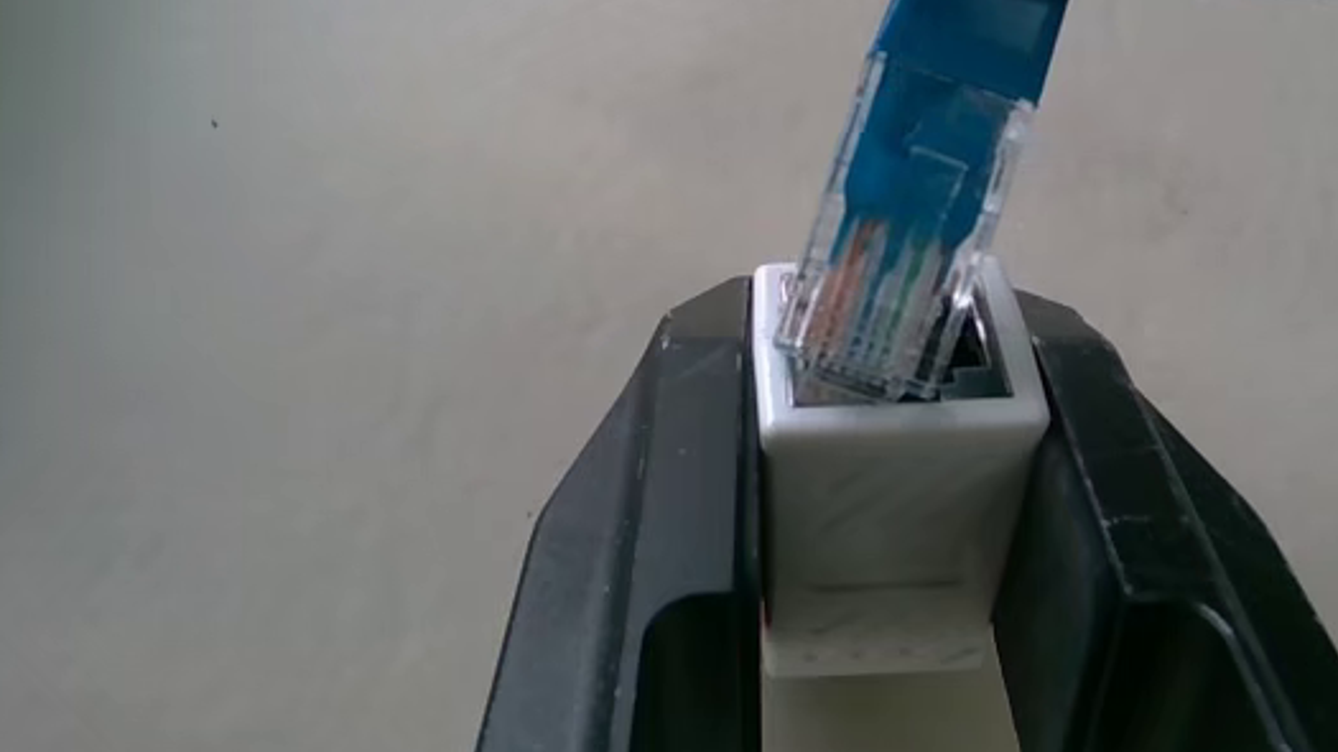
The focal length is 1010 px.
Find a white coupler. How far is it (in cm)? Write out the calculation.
Position in the image: (890, 495)
Edges: (765, 472), (1030, 464)
Span in the image = sqrt((1030 - 765)**2 + (472 - 464)**2) = 265 px
Real span ~ 1.9 cm
Distance = focal length * real span / span in the image = 1010 * 1.9 / 265 = 7.2 cm
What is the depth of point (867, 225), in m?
0.070
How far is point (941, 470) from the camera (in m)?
0.072
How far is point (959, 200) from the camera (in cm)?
7.0
